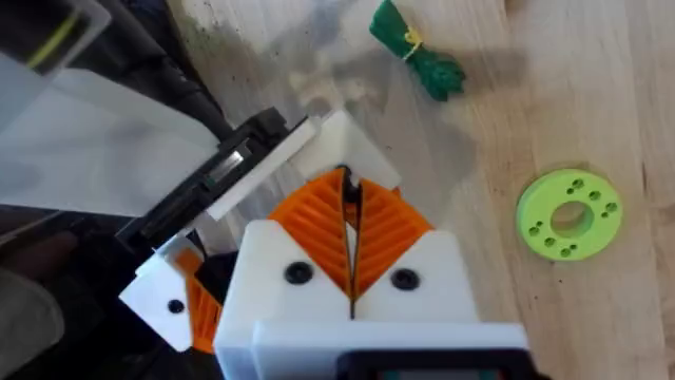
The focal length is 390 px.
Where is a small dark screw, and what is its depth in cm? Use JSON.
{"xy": [299, 273], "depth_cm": 13.7}
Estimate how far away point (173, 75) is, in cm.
20.5
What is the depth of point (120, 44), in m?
0.189
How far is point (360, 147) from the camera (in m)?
0.204
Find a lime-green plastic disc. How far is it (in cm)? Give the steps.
Position in the image: (571, 243)
Edges: (569, 169), (569, 260)
Size in the image = 260 - 169 = 91 px
True size ≈ 9.0 cm
Distance = focal length · true size / size in the image = 390 · 9.0 / 91 = 38.6 cm
